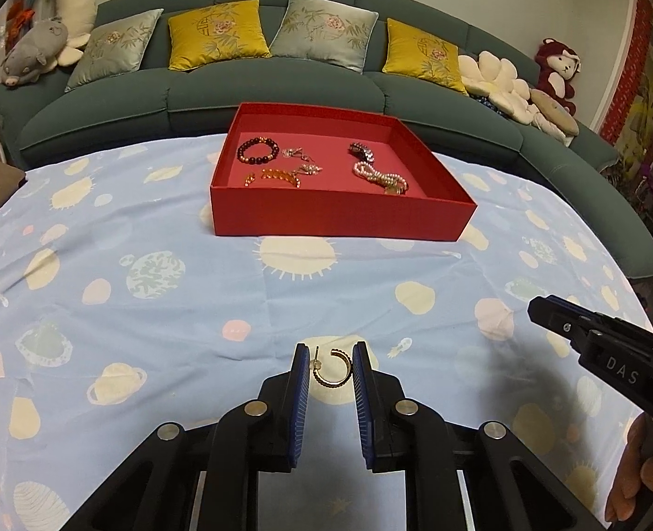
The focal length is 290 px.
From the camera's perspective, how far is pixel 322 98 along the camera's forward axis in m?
0.795

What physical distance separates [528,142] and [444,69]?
50.8 centimetres

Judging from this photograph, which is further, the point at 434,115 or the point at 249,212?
the point at 434,115

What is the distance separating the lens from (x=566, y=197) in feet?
2.554

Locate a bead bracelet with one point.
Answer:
(258, 151)

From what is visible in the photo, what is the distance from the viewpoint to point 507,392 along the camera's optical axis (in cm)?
17.1

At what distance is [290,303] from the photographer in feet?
0.656

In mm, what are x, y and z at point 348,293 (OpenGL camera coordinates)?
(16, -21, -214)

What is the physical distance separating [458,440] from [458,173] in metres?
0.438

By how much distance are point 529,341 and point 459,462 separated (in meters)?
0.211

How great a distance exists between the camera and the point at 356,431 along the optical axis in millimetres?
145

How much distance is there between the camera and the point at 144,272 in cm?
19.7

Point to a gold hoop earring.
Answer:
[333, 367]

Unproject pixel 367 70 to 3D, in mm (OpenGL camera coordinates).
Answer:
(178, 887, -1090)

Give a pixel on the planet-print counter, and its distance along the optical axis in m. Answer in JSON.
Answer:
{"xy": [145, 303], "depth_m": 0.179}

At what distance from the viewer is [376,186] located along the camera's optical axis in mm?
332

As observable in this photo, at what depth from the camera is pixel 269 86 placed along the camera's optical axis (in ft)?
2.479

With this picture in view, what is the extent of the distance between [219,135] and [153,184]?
0.471 ft

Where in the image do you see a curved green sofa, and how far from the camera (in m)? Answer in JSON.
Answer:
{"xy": [284, 94], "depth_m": 0.765}

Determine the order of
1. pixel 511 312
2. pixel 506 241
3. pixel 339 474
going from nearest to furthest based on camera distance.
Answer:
1. pixel 339 474
2. pixel 511 312
3. pixel 506 241

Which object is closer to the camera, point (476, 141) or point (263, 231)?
point (263, 231)
